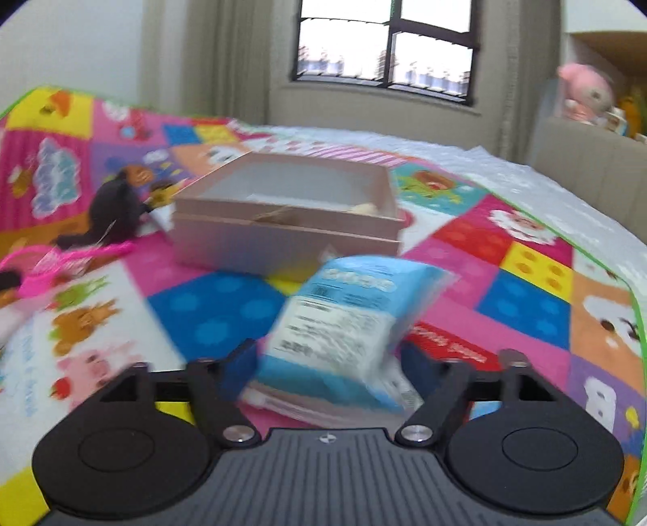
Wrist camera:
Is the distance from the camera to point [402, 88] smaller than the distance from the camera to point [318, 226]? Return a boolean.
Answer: False
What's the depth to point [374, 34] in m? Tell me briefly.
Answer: Maybe 1.53 m.
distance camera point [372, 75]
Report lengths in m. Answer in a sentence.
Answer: It's roughly 1.70 m from the lens.
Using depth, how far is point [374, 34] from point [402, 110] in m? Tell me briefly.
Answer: Straight line: 0.59 m.
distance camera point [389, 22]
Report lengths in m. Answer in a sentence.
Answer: The depth is 1.47 m.
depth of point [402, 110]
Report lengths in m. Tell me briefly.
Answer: 1.76 m from the camera.
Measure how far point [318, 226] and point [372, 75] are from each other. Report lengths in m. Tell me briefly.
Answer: Straight line: 1.99 m.
